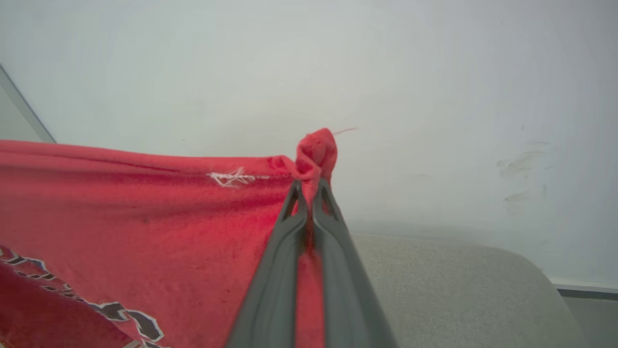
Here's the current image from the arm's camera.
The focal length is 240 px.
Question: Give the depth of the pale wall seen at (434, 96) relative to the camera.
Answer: 45.8 cm

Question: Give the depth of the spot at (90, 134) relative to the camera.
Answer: 79.5 cm

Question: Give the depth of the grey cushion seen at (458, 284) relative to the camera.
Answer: 39.6 cm

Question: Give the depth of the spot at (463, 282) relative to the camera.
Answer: 39.8 cm

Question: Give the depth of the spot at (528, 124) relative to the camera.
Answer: 43.7 cm

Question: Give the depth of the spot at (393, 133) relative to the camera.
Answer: 51.9 cm

